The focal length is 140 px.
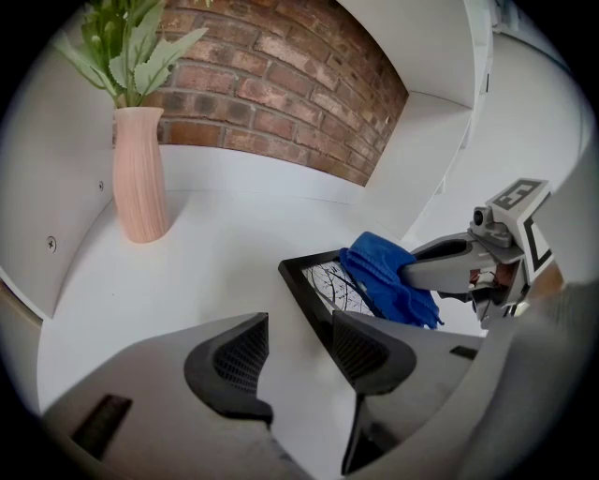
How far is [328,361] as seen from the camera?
9.2cm

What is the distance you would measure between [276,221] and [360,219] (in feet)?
0.946

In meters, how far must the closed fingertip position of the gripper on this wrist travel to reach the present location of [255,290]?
0.051

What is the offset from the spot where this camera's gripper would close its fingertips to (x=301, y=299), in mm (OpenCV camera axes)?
(-6, 0, 12)

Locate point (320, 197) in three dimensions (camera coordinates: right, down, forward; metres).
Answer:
(0.064, -0.130, 0.415)

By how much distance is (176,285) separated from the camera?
0.312 ft

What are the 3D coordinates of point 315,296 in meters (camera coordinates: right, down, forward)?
(0.015, 0.052, 0.124)

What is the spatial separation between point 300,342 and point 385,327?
0.225 feet

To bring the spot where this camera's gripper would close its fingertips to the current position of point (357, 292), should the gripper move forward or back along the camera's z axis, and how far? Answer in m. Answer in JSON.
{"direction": "forward", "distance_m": 0.042}

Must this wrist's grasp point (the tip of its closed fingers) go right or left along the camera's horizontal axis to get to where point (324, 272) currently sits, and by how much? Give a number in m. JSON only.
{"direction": "right", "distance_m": 0.021}

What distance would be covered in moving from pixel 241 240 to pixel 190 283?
77 millimetres

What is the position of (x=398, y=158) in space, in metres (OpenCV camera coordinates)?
(0.333, -0.275, 0.383)

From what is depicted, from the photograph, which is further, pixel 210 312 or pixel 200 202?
pixel 200 202

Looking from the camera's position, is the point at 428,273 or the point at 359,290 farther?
the point at 359,290

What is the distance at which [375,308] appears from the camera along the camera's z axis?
0.461 feet

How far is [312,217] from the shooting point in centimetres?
29.4

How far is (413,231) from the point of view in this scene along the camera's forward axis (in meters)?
0.407

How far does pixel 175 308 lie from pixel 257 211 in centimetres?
18.5

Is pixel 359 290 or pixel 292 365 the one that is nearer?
pixel 292 365

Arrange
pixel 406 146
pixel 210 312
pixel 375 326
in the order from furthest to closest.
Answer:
1. pixel 406 146
2. pixel 210 312
3. pixel 375 326

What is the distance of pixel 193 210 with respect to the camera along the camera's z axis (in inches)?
6.97

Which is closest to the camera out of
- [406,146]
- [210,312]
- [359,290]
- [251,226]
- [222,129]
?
[210,312]

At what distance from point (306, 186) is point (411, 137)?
400mm

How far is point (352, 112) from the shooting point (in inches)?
13.79

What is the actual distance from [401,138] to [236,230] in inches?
22.54

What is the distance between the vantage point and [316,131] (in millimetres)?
348

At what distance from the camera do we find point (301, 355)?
9.1 centimetres
